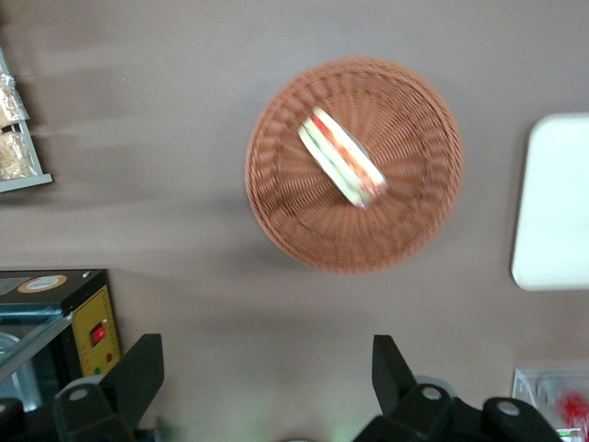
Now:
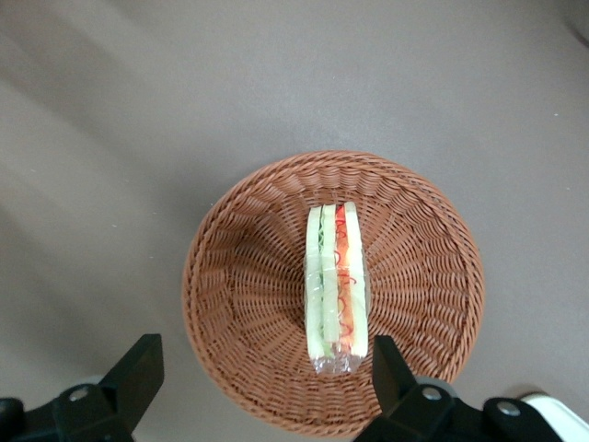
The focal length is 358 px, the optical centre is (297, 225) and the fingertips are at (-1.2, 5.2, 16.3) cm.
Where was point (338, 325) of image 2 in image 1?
[356, 176]
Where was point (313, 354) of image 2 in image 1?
[353, 199]
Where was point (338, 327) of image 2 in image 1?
[357, 176]
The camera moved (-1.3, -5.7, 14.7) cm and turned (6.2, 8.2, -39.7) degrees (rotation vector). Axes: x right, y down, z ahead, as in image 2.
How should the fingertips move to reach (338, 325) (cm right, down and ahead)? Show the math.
Match in image 1: (356, 176)
Lens distortion: small
Corrected for the turn = (356, 176) rotated by (-6.2, -8.2, 39.7) degrees = (312, 244)
Shift in y = 244 - 325 = -81 px
Pixels from centre = 244 - 225 = 19 px
Depth = (focal length * move down - pixels from centre * move ahead) / shift = (358 * (-5.7) - 19 * 14.7) / (-81) = (-2040.6 - 279.3) / (-81) = -2319.9 / (-81) = 28.6 cm
Right of the camera = (x - centre x) * depth / focal length = (338 - 297) * 28.6 / 358 = 3.3 cm
Down from the camera = (y - centre y) * depth / focal length = (325 - 225) * 28.6 / 358 = 8.0 cm
Offset = (right, down, depth) - fingertips = (3.3, 8.0, 28.6) - (-1.2, 5.2, 16.3) = (4.5, 2.8, 12.3) cm
Between the fingers? no
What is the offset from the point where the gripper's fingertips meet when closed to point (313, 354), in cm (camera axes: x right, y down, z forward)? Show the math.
Match in image 1: (353, 199)
Lens distortion: small
Corrected for the turn = (353, 199) rotated by (-6.2, -8.2, 39.7) degrees = (296, 259)
Shift in y = 259 - 354 = -95 px
Pixels from centre = 259 - 225 = 34 px
Depth = (focal length * move down - pixels from centre * move ahead) / shift = (358 * (-5.7) - 34 * 14.7) / (-95) = (-2040.6 - 499.8) / (-95) = -2540.4 / (-95) = 26.7 cm
Right of the camera = (x - centre x) * depth / focal length = (313 - 297) * 26.7 / 358 = 1.2 cm
Down from the camera = (y - centre y) * depth / focal length = (354 - 225) * 26.7 / 358 = 9.6 cm
Offset = (right, down, depth) - fingertips = (1.2, 9.6, 26.7) - (-1.2, 5.2, 16.3) = (2.4, 4.4, 10.4) cm
Between the fingers? no
